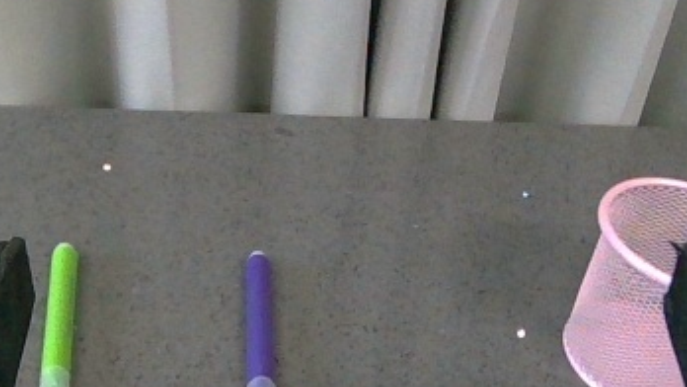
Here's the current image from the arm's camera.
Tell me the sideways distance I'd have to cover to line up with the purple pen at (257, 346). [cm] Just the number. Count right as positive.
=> -1.6
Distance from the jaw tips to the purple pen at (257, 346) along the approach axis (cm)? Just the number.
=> 23.8
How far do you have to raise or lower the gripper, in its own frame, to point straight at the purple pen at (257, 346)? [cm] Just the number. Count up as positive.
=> -26.7
